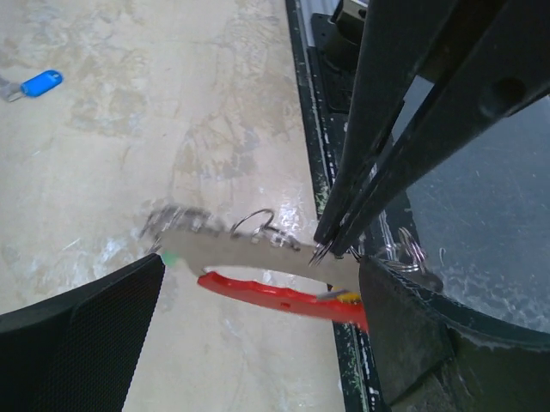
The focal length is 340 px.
Input: how far ahead along the gripper direction is the small blue-tagged silver key near (40, 83)
A. 10.8 cm
B. 29.6 cm
C. 17.9 cm
D. 6.5 cm
Output: B
Input: Looking at the image, how far left or right of the fingertips is the small blue-tagged silver key near (40, 83)?
A. left: 27.4 cm
B. right: 27.4 cm
Output: A
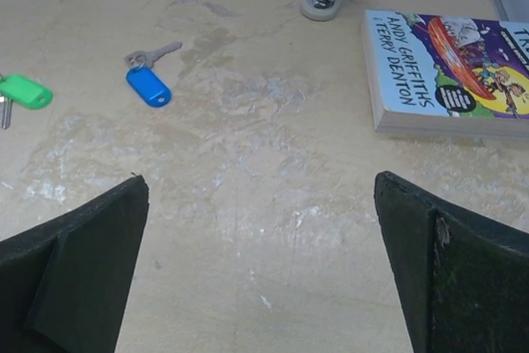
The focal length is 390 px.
Input: how far ahead along the gripper direction is the book near (470, 76)
A. 16.1 cm
B. 3.4 cm
C. 7.5 cm
Output: A
Input: Looking at the image, how far left or right of the fingertips is the book near (470, 76)?
A. left: 18.0 cm
B. right: 18.0 cm
Output: B
